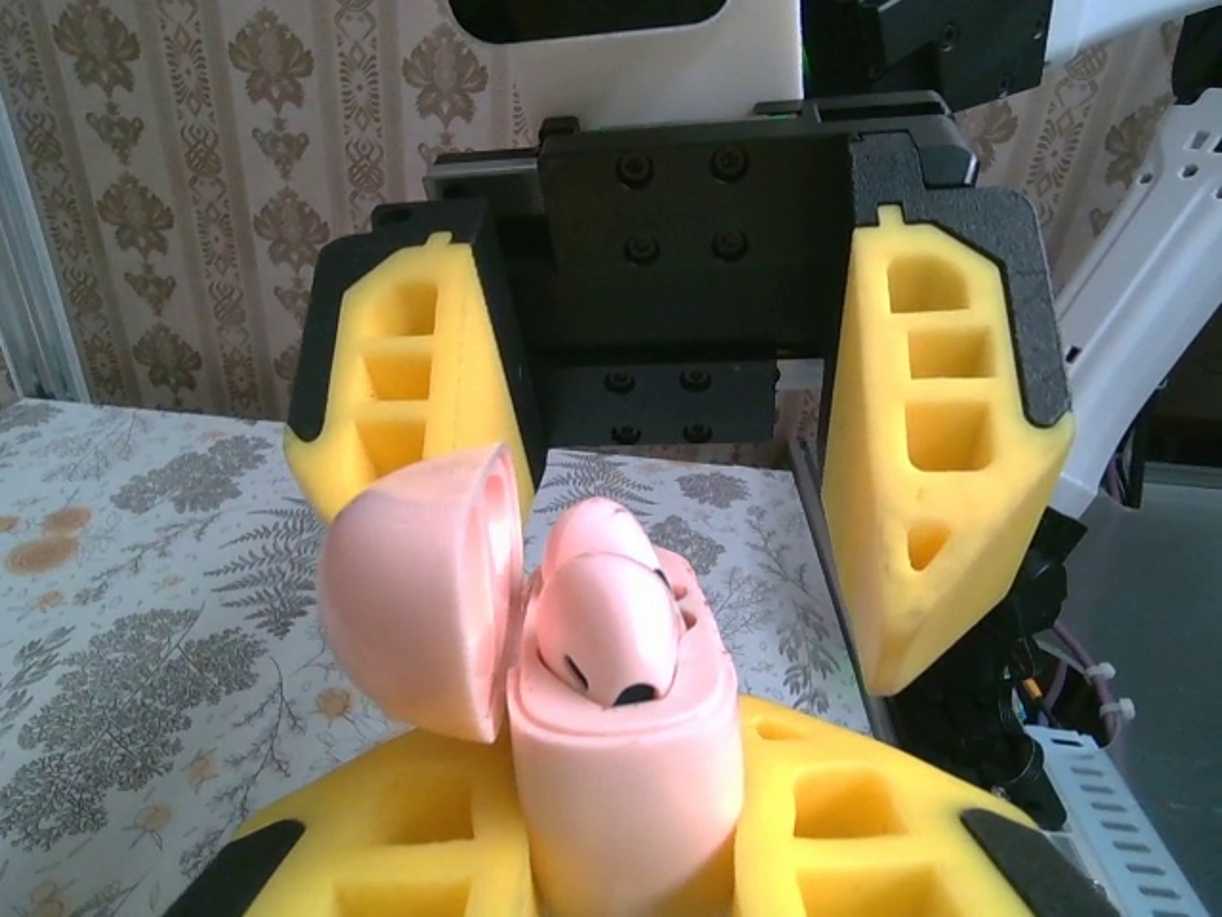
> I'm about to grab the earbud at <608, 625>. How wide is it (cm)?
~1.3 cm
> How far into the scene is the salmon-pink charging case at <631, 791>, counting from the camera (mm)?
~57 mm
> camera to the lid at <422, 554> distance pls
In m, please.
~0.059 m
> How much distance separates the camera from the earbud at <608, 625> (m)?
~0.061 m
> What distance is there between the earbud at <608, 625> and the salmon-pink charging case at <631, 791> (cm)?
~1.3 cm
